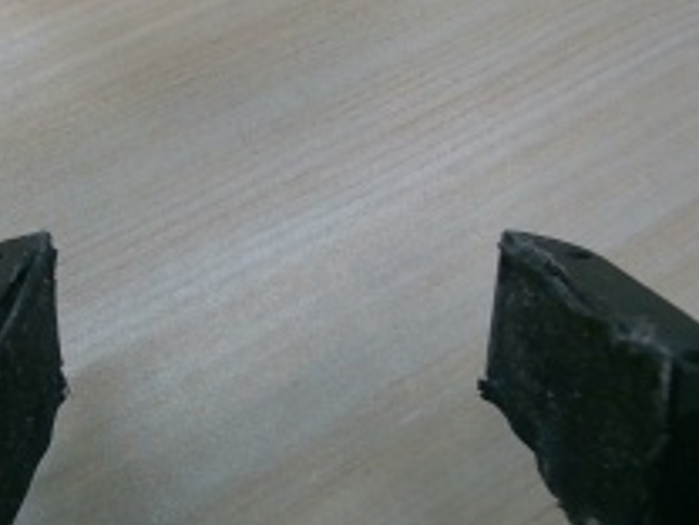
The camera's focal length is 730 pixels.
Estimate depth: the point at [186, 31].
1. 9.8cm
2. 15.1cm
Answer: 2
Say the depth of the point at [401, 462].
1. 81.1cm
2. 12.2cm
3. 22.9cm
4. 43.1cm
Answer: 2
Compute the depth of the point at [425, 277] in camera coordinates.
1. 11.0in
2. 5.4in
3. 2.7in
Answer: 2
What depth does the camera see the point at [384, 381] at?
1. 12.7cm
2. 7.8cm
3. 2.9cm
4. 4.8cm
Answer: 1
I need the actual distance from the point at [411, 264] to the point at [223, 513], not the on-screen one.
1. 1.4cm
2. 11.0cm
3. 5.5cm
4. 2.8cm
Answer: 3
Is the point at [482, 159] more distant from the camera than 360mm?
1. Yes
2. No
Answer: 2
